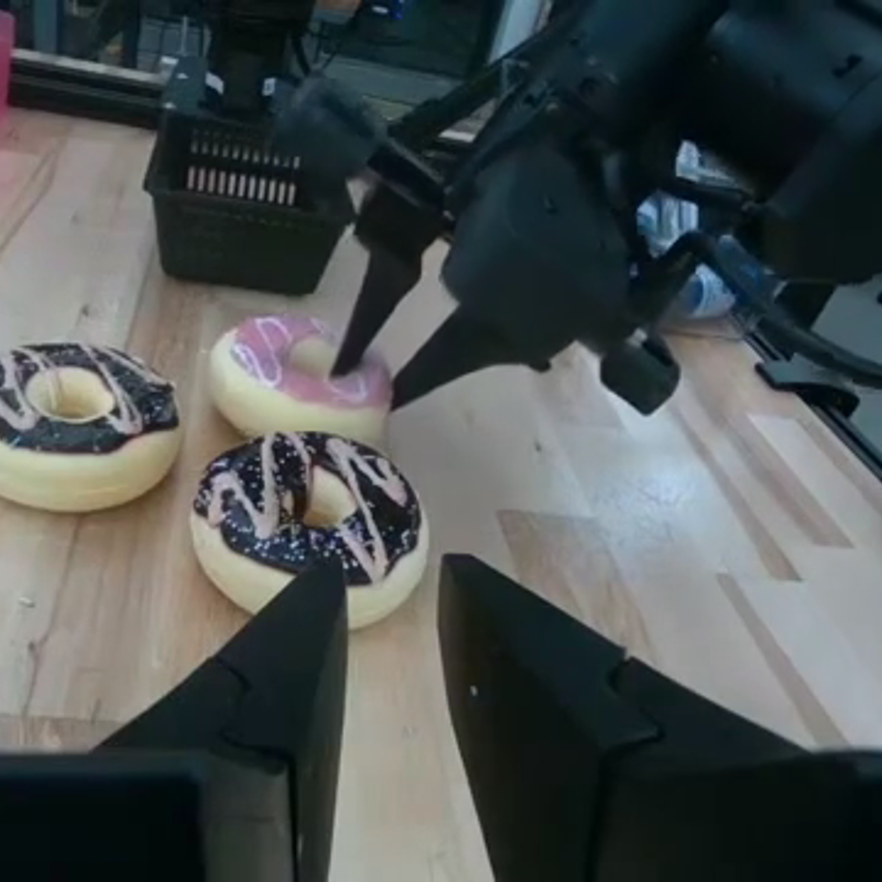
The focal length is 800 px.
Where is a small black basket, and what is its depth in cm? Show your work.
Position in the image: (251, 221)
Edges: (144, 181), (340, 236)
Apparent span = sqrt((340 - 144)**2 + (236 - 181)**2) = 204 px
Real span ~ 10.6 cm
Distance from the camera = focal length * real span / apparent span = 800 * 10.6 / 204 = 41.6 cm
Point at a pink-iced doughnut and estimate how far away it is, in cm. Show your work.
Position in the image: (278, 393)
Edges: (208, 371), (389, 382)
Apparent span = sqrt((389 - 208)**2 + (382 - 371)**2) = 181 px
Real span ~ 7.7 cm
Distance from the camera = focal length * real span / apparent span = 800 * 7.7 / 181 = 34.0 cm
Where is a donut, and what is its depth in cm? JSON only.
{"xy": [64, 412], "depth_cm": 29.7}
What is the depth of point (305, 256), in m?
0.438
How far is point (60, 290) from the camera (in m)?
0.416
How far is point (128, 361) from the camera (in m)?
0.318
